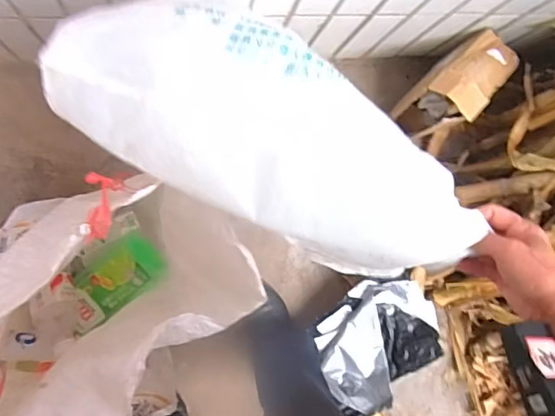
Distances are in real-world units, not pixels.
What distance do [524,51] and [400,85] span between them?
23.9 cm

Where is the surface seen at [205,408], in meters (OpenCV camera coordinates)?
(-0.144, 0.395, 1.044)

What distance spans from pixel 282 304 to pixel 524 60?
24.49 inches

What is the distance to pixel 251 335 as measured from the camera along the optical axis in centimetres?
101.0

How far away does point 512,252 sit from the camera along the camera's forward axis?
428 mm

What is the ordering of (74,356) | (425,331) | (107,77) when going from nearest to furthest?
(107,77) < (74,356) < (425,331)

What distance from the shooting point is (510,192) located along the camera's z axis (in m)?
0.884

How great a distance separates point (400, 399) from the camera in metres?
1.070

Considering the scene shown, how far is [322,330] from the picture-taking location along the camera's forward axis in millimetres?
984

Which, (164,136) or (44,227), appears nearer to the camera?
(164,136)

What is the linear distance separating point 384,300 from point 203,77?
0.653 metres

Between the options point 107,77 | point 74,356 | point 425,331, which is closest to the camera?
point 107,77

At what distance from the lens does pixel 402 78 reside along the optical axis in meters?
1.061

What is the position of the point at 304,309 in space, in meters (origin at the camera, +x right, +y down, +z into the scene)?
(0.051, 0.192, 1.001)

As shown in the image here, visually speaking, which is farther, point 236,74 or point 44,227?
point 44,227

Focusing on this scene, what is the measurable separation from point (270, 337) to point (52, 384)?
0.524 metres

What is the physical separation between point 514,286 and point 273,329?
62.6 centimetres

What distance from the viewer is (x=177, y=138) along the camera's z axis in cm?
46.4

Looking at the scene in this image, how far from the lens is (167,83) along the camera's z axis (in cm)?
45.6

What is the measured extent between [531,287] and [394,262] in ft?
0.365

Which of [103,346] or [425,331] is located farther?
[425,331]

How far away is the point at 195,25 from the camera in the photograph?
46.7 cm

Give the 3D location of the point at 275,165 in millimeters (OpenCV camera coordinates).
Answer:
(-2, -38, 463)
